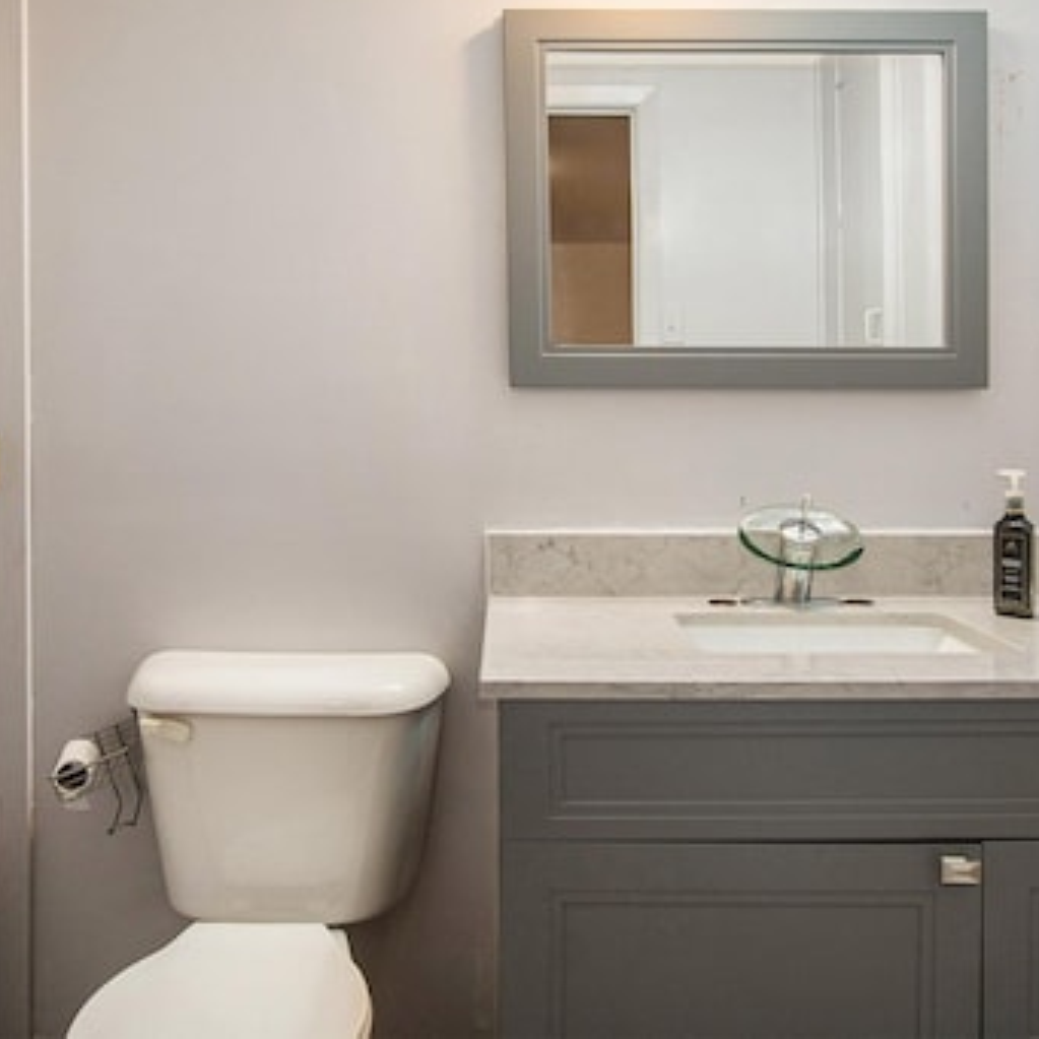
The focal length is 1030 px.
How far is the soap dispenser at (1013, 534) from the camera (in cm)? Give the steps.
Endpoints: (1014, 468), (1013, 617)
Physical size ≈ 23.2 cm
Apparent size = √((1014 - 1013)² + (617 - 468)²) = 149 px
Depth = focal length · physical size / apparent size = 1030 · 23.2 / 149 = 160.4 cm
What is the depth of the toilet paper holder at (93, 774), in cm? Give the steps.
Endpoints: (110, 723), (110, 835)
Physical size ≈ 18.8 cm
Apparent size = 835 - 723 = 112 px
Depth = focal length · physical size / apparent size = 1030 · 18.8 / 112 = 172.9 cm
